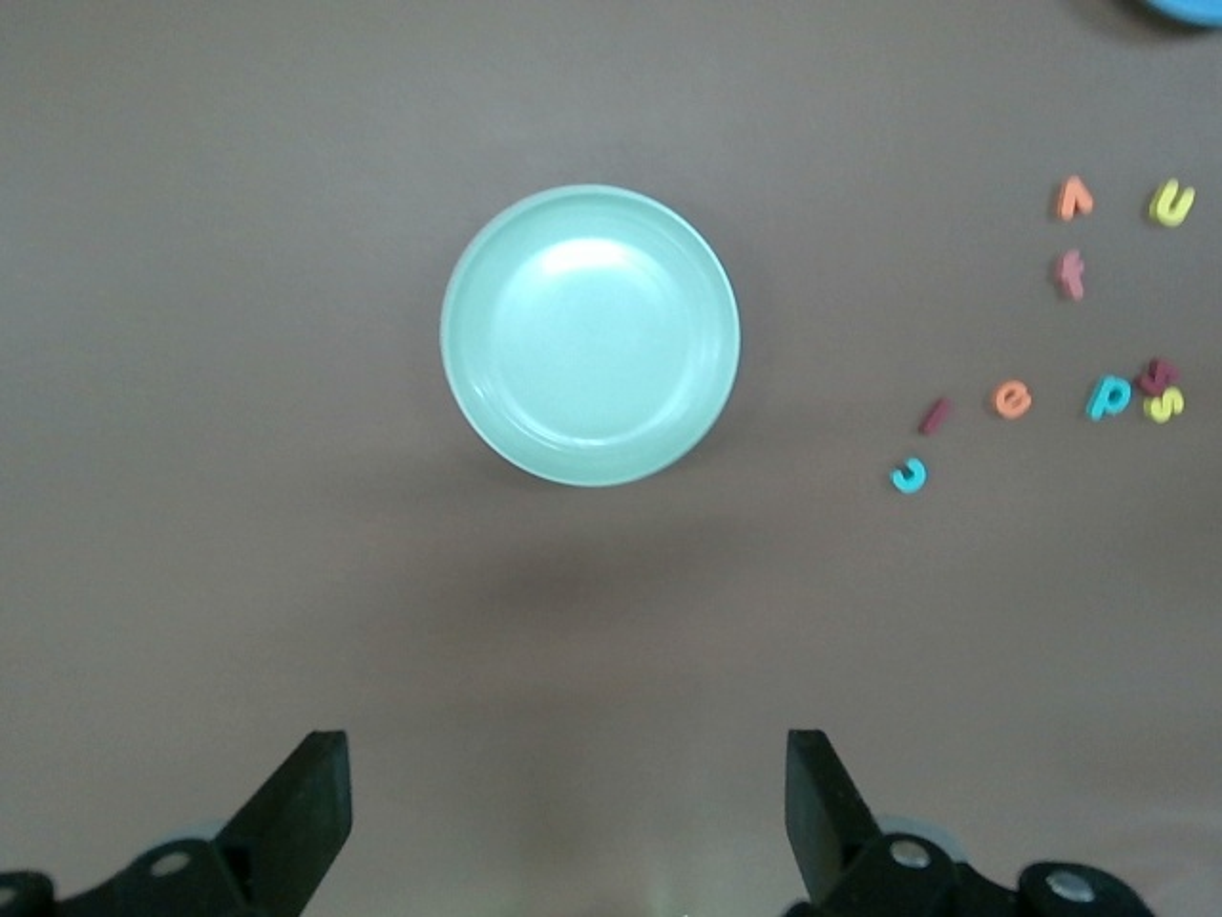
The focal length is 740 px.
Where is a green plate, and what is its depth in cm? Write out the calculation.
Location: (592, 316)
Endpoints: (589, 186), (589, 484)
Apparent size = 484 − 186 = 298 px
Actual size ≈ 19.8 cm
Distance = focal length × actual size ÷ apparent size = 740 × 19.8 ÷ 298 = 49.2 cm
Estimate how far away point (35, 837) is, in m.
0.584
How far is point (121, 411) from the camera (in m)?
0.510
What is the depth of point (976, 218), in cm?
51.4
